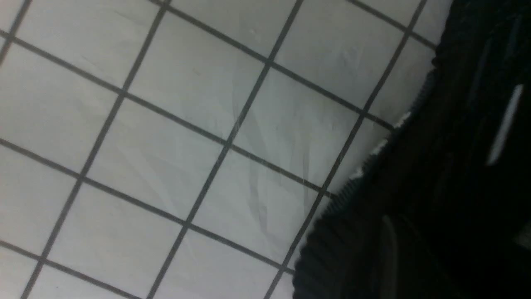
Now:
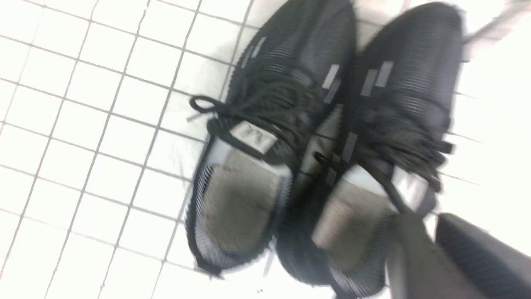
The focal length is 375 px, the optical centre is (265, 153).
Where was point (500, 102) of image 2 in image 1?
out of view
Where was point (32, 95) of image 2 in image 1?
out of view
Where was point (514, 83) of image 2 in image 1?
out of view
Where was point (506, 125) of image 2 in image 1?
out of view
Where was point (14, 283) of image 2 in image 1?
out of view
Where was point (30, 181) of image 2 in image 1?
out of view
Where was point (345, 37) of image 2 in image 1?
out of view
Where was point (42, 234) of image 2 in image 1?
out of view
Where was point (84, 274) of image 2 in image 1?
out of view
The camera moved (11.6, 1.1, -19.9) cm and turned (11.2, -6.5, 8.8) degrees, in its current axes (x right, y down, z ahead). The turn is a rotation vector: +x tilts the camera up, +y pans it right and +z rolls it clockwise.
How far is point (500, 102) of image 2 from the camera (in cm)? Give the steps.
In image 1: out of view, so can't triangulate
Depth ≈ 36.3 cm
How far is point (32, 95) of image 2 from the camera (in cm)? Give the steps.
In image 1: out of view, so can't triangulate
Depth ≈ 36.9 cm
